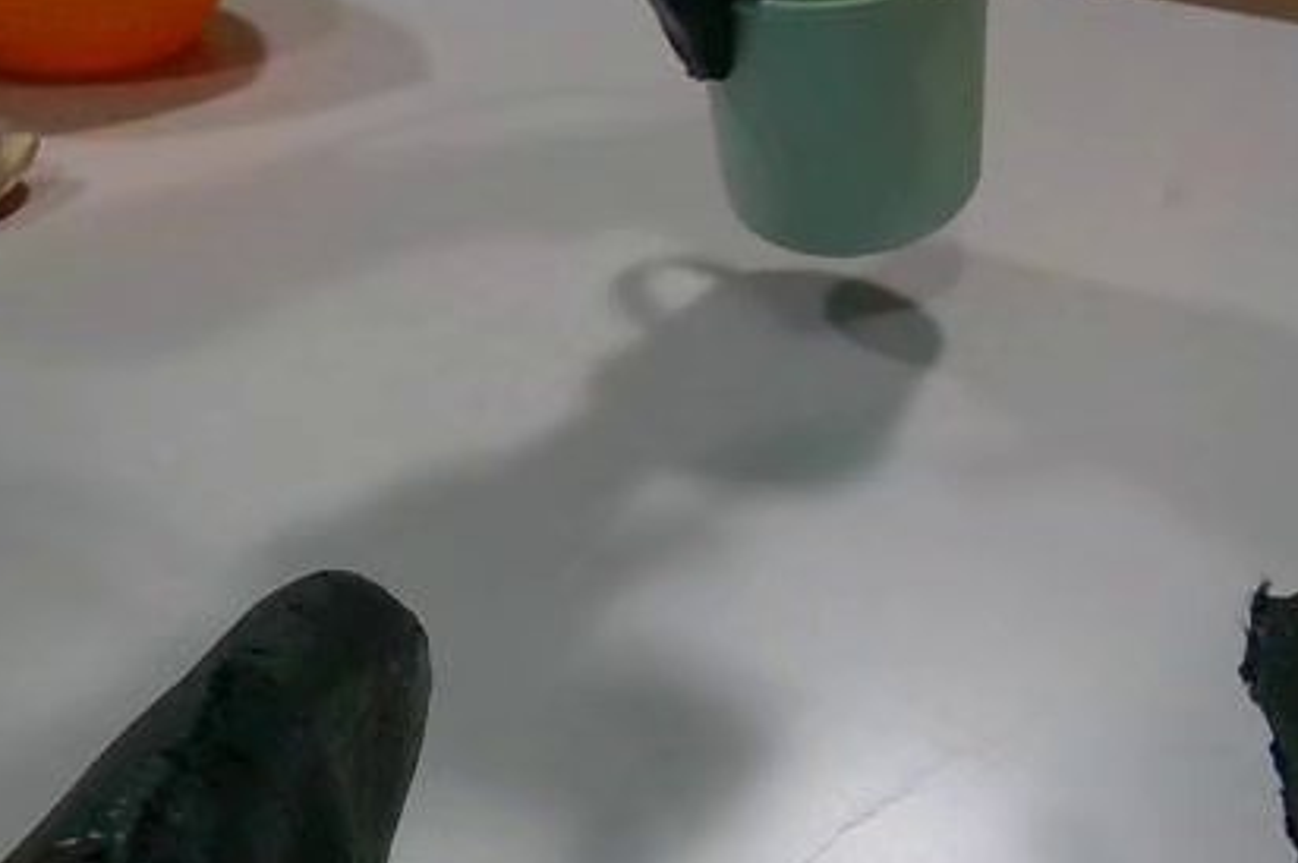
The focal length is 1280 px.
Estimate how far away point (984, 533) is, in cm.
31.0
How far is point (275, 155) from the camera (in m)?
0.468
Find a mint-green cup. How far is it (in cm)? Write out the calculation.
Pixel: (852, 102)
Endpoints: (738, 46), (983, 66)
Apparent span = √((983 - 738)² + (66 - 46)²) = 246 px
Physical span ≈ 6.5 cm
Depth = focal length × physical span / apparent span = 1280 × 6.5 / 246 = 33.8 cm
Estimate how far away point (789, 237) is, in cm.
35.8
